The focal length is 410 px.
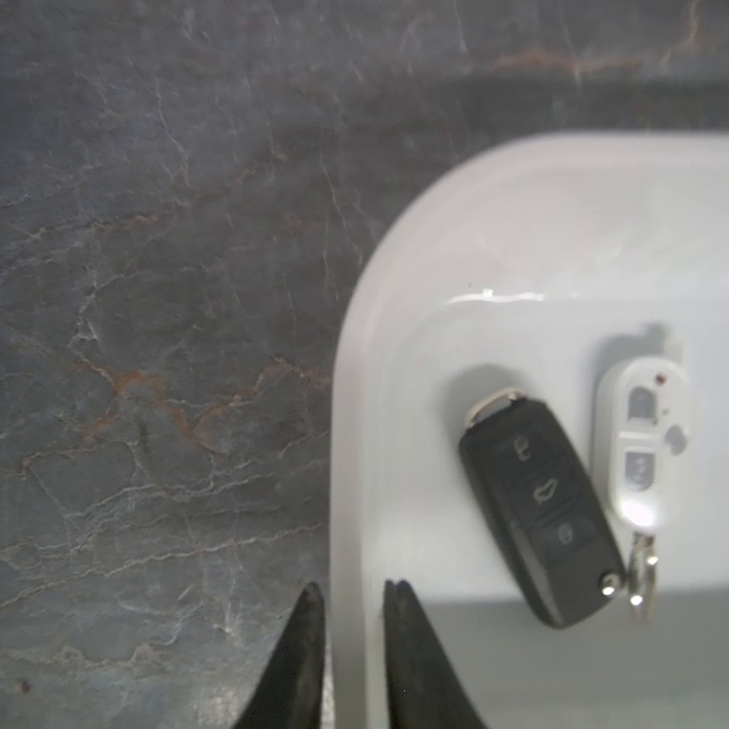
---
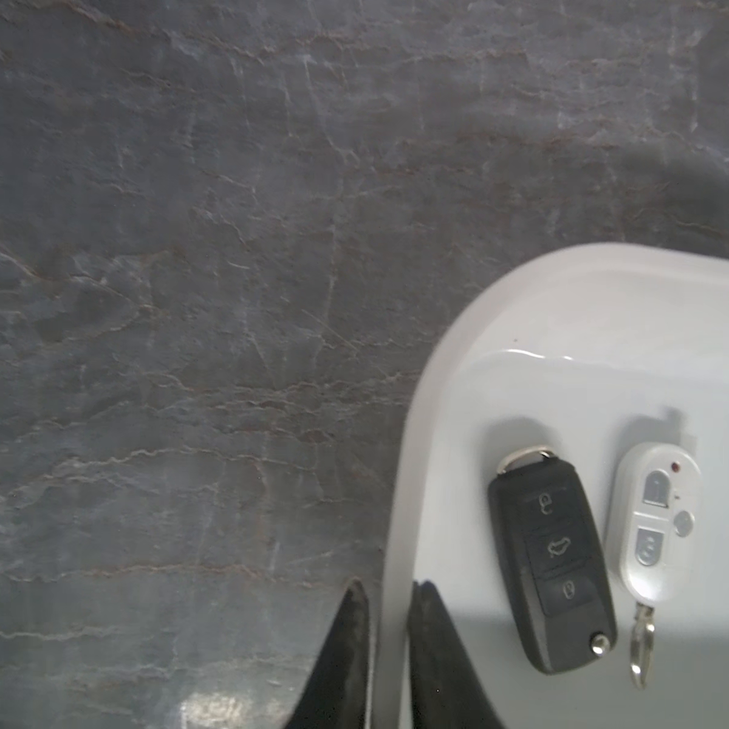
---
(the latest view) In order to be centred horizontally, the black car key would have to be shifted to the left.
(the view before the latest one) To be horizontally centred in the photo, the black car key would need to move left.
